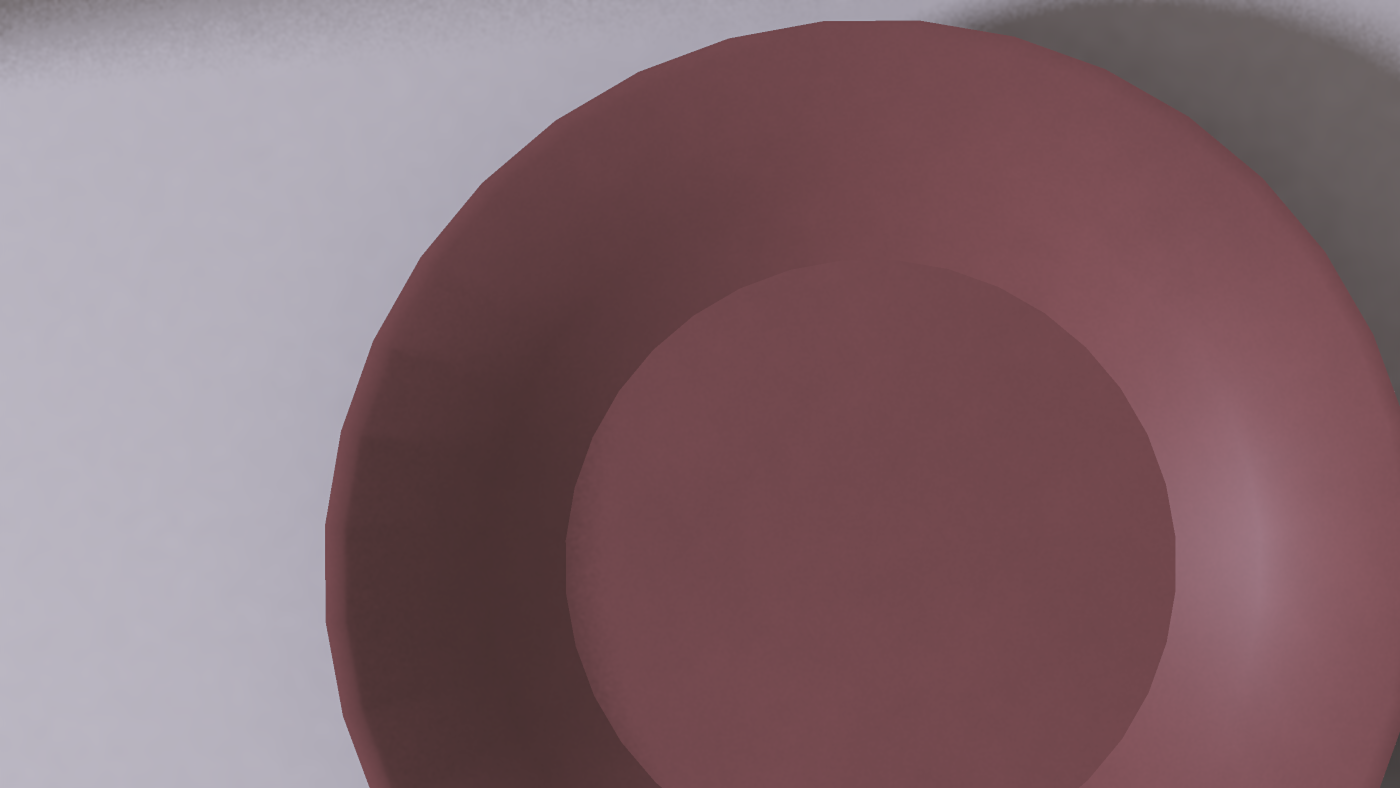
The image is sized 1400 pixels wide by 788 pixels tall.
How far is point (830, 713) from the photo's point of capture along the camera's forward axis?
0.90 metres

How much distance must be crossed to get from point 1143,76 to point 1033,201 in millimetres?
31

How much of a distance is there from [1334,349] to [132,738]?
214 millimetres

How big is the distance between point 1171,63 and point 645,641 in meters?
0.13

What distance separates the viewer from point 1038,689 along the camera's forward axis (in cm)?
89.5

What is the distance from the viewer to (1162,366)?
89.1 cm

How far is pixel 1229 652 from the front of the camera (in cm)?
89.0

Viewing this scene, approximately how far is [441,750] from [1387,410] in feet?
0.55

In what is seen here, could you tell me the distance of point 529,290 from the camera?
2.897 ft

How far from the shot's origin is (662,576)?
0.90 metres

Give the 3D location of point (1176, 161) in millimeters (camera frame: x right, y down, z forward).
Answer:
(79, -39, 877)

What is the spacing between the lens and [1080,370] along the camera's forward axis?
0.89m

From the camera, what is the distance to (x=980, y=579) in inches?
35.22

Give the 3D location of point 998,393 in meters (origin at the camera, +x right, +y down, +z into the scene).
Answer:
(0.051, 0.000, 0.894)

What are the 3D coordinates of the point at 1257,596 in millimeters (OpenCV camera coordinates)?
(94, 34, 889)

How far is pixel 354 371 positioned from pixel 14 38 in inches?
3.18

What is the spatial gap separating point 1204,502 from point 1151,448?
0.01 m

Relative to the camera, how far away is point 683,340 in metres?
0.89
